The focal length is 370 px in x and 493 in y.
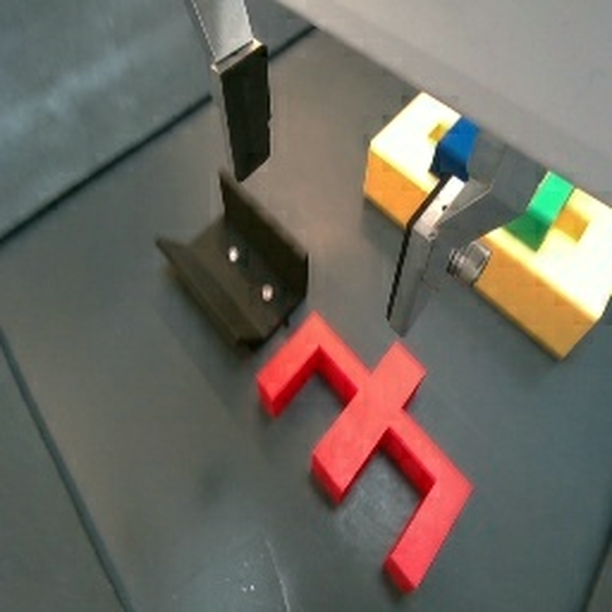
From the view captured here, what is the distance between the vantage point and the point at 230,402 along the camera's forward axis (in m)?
0.32

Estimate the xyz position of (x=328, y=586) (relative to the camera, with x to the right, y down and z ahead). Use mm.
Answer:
(21, 149, 261)

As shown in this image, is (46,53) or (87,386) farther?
(46,53)

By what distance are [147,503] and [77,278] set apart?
19.6 cm

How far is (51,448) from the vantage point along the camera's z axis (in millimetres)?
304

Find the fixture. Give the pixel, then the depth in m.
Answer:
(235,278), 0.368 m

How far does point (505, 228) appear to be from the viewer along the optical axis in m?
0.33

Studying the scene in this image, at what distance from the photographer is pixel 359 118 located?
48.5cm

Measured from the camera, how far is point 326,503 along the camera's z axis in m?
0.28

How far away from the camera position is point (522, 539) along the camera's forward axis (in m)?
0.27

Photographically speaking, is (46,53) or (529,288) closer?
(529,288)

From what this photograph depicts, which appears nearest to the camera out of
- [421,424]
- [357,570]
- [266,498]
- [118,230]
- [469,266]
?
[469,266]

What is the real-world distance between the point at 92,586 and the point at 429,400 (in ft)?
0.90

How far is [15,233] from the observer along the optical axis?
40.3cm

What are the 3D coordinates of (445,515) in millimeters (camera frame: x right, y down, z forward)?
(100, 108, 253)

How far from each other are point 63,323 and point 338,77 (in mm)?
415

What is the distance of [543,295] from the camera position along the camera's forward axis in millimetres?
316

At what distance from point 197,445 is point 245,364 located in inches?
2.59
